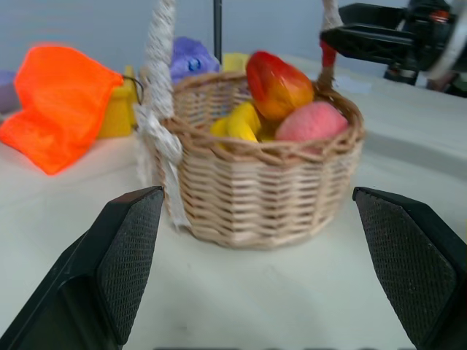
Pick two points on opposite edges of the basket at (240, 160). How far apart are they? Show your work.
Real size ~ 17.1 cm
Edge pixels: (152, 165), (359, 155)
Apparent size = sqrt((359 - 152)**2 + (165 - 155)**2) = 207 px
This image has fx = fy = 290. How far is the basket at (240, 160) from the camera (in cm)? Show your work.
Depth = focal length * real size / apparent size = 290 * 17.1 / 207 = 24.0 cm
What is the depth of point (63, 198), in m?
0.309
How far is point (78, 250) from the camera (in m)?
0.063
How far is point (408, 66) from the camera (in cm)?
25.2
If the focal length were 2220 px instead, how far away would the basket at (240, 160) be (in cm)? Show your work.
Depth = focal length * real size / apparent size = 2220 * 17.1 / 207 = 183.4 cm
